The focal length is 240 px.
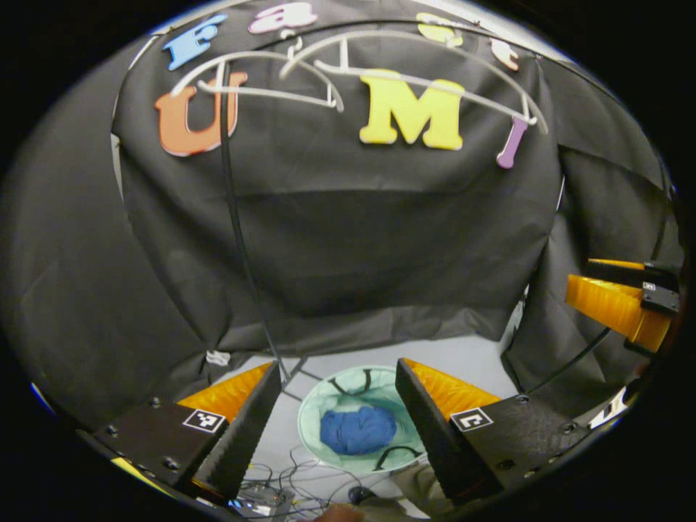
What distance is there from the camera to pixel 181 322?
0.719 meters

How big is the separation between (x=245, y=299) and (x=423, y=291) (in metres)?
0.729

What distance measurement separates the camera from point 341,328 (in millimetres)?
999

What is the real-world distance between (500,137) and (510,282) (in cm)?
67.9

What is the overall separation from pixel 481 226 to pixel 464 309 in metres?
0.513

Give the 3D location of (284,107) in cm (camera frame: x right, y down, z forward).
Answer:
(-15.3, -43.4, 44.1)

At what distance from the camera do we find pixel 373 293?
2.950 ft

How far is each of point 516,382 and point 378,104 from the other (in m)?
1.452

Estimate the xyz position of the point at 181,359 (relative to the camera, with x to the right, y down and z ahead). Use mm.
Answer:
(-719, 485, 725)

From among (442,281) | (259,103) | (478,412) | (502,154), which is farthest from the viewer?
(442,281)

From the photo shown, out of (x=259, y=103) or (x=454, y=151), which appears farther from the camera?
(x=454, y=151)

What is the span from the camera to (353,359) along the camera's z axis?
101.1 centimetres

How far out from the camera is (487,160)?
0.594 meters

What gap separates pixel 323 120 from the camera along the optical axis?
0.483 m

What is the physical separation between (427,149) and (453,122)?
5.55 inches

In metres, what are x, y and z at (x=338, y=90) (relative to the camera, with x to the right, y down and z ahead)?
(-0.019, -0.487, 0.434)

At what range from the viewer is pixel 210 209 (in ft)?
1.839

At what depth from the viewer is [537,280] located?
79.3 centimetres

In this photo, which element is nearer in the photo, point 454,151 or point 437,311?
point 454,151

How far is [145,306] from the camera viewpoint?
557 mm

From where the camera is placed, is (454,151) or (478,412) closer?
(478,412)

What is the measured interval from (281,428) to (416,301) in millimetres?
839

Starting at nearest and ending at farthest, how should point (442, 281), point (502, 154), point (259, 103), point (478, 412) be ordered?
point (478, 412), point (259, 103), point (502, 154), point (442, 281)
